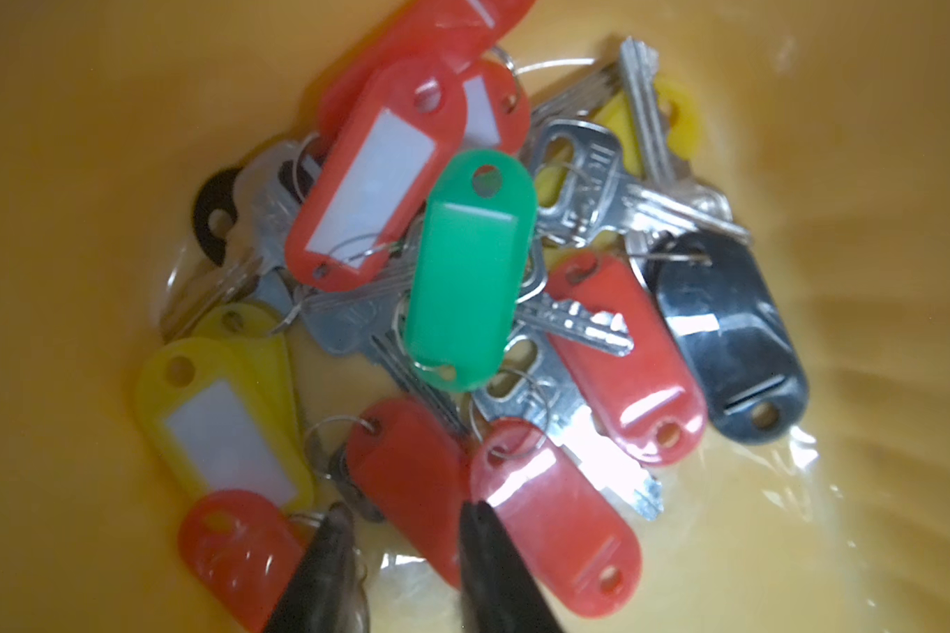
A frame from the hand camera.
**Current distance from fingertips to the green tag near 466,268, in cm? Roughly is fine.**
Around 5 centimeters to the green tag near 466,268.

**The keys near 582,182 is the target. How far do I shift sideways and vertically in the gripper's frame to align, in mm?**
Go 38 millimeters right and 56 millimeters up.

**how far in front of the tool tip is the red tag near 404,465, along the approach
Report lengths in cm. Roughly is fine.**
Close to 1 centimeter.

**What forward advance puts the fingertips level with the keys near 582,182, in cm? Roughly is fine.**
Roughly 4 centimeters.

